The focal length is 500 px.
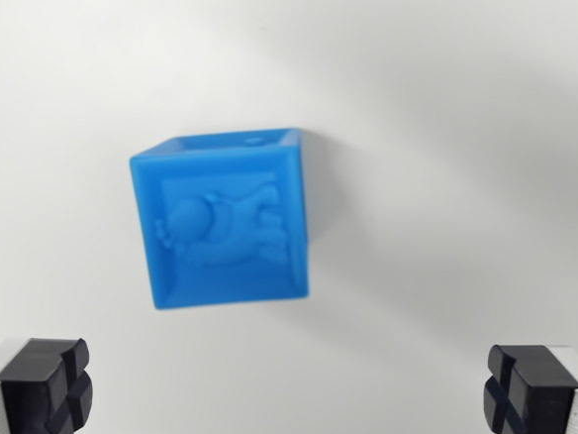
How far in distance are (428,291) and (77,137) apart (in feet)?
0.551

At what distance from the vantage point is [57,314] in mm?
236

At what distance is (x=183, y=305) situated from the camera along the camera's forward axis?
0.582 ft

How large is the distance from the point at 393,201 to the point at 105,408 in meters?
0.171

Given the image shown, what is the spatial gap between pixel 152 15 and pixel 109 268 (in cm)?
11.0

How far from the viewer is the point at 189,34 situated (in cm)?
20.5

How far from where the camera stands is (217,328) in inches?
9.27

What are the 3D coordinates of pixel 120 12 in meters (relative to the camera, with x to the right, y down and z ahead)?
(-0.067, -0.081, 0.203)

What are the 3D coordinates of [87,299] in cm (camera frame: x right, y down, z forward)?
(-9.3, 3.8, 23.4)

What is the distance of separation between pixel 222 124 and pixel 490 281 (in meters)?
0.138

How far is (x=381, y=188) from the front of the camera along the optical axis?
0.217m

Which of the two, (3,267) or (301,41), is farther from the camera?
(3,267)

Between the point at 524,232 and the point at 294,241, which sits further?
the point at 524,232

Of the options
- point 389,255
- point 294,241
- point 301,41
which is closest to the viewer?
point 294,241

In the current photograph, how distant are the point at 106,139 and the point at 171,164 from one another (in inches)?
2.52

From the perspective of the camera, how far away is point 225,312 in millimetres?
233

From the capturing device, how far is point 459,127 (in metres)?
0.210

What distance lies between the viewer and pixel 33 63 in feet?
0.687

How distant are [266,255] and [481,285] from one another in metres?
0.110

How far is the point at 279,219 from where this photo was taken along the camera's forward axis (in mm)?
171

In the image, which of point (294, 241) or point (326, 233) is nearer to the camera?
point (294, 241)

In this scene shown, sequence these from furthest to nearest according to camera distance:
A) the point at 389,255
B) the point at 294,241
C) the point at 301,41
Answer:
1. the point at 389,255
2. the point at 301,41
3. the point at 294,241

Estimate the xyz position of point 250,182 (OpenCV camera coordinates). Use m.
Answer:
(-0.013, -0.011, 0.169)
